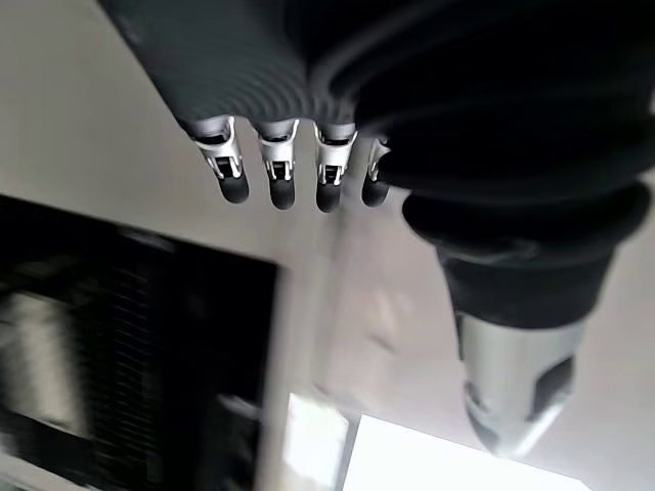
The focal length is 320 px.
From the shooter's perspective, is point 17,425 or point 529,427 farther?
point 17,425

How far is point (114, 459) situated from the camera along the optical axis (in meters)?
0.57

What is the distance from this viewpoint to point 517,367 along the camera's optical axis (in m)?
0.07

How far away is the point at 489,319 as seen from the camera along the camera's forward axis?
2.59 inches

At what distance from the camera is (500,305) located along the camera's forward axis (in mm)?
63

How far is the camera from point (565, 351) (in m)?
0.07

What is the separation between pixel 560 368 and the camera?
69mm

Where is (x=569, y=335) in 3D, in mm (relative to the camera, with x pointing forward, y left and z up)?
(63, -46, -14)

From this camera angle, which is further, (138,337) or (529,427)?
(138,337)

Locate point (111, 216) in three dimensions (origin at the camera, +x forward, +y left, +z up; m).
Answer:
(0.388, 0.270, 0.059)

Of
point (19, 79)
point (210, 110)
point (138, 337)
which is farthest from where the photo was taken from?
point (138, 337)

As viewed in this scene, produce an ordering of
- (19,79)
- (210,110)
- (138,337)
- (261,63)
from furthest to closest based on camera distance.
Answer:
(138,337), (19,79), (210,110), (261,63)

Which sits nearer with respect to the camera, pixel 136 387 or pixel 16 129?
pixel 16 129

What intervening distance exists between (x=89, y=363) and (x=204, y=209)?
0.33 meters

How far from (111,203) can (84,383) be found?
318 mm

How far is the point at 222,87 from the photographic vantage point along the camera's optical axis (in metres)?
0.07

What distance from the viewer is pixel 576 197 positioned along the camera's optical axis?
4.8cm

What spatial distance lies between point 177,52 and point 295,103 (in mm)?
26

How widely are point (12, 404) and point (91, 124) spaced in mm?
547

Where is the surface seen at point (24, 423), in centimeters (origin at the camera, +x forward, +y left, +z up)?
(57.6, 56.7, -29.2)

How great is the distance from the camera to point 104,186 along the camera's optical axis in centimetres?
37.4

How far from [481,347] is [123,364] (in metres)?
0.55

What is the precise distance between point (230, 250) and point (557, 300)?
1.187 ft
